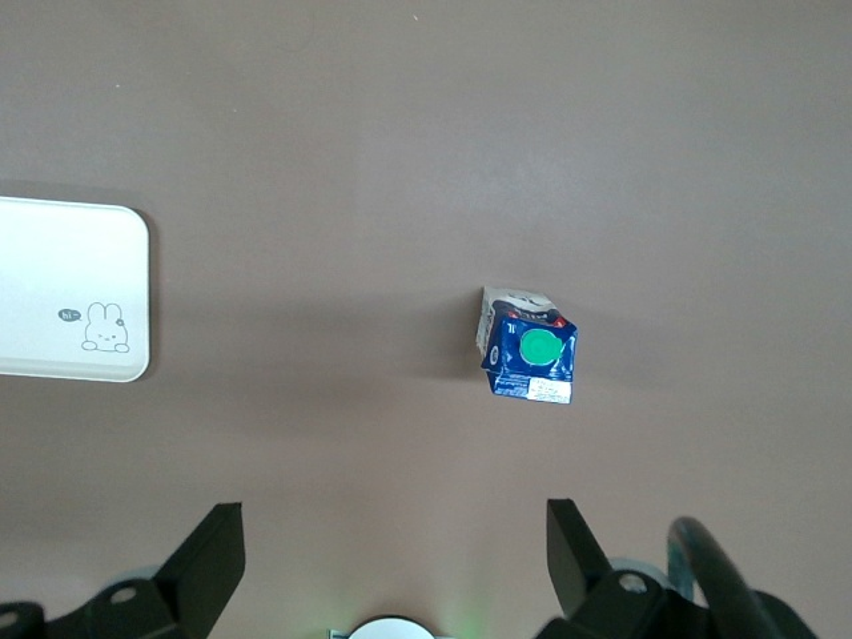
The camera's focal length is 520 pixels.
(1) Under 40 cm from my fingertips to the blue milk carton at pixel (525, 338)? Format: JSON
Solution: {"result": true}
